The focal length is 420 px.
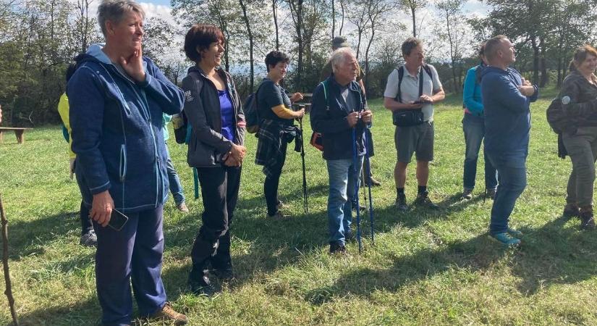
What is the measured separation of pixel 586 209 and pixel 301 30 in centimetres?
3070

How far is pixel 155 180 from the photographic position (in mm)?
2729

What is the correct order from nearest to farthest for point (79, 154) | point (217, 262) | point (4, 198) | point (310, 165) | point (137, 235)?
point (79, 154) < point (137, 235) < point (217, 262) < point (4, 198) < point (310, 165)

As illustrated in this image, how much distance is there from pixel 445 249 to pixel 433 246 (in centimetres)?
12

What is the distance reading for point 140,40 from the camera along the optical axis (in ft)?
8.48

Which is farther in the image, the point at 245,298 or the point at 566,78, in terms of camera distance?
the point at 566,78

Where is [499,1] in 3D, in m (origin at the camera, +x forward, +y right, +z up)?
(33.97, 16.22, 12.98)

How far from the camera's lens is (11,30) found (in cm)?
2702

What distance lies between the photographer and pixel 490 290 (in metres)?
3.33

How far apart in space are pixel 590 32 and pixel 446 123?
25.5 m

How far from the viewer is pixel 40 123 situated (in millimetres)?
28141

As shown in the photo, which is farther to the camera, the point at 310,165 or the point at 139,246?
the point at 310,165

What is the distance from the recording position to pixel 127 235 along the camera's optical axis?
2.71 meters

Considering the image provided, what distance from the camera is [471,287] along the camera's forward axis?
3430 millimetres

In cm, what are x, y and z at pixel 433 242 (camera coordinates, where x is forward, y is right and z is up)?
(440, 141, -83)

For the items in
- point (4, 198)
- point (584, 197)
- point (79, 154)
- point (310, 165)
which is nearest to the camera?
point (79, 154)

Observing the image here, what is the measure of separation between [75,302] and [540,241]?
4.37 meters

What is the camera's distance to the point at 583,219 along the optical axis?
4621mm

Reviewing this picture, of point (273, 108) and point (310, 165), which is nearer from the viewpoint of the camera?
point (273, 108)

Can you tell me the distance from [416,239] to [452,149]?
604 cm

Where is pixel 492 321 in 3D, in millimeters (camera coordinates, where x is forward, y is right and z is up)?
(2967, 1365, -1113)

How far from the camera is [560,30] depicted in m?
32.1

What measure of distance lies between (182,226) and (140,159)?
105 inches
